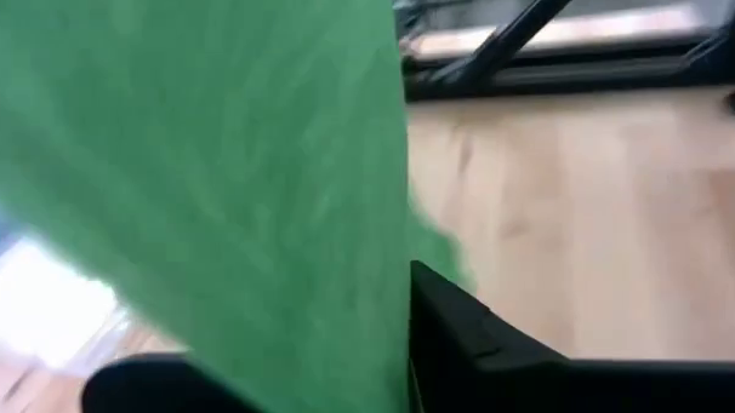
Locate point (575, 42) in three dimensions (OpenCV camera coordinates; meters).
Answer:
(0.221, -0.174, 0.419)

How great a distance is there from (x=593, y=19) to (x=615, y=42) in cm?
9.0

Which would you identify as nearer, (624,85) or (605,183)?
(605,183)

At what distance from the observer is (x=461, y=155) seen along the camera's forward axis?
364mm

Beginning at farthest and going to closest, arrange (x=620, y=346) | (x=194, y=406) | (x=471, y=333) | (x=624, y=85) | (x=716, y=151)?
1. (x=624, y=85)
2. (x=716, y=151)
3. (x=620, y=346)
4. (x=471, y=333)
5. (x=194, y=406)

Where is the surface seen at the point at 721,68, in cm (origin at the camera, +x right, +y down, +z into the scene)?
(30.7, -12.0, 34.3)

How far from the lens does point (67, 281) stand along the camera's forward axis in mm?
362

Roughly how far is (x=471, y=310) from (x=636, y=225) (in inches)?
10.11

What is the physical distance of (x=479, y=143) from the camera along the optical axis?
371mm

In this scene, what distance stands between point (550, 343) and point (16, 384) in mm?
381

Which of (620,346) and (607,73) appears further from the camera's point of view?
(607,73)

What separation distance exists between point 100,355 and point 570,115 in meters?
0.448

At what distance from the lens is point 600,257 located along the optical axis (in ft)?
0.851

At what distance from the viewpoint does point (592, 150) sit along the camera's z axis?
0.331 m

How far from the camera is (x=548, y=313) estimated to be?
0.789 ft

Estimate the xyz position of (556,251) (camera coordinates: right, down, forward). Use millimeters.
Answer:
(130, 31, 270)

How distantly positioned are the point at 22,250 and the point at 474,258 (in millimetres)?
471

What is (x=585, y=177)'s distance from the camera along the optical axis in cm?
31.2

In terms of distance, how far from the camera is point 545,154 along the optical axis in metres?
0.341

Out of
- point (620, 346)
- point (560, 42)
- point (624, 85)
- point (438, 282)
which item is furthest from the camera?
point (560, 42)

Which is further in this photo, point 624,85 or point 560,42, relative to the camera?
point 560,42

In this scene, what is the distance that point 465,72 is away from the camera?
0.414 meters

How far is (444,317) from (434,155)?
31.3 cm
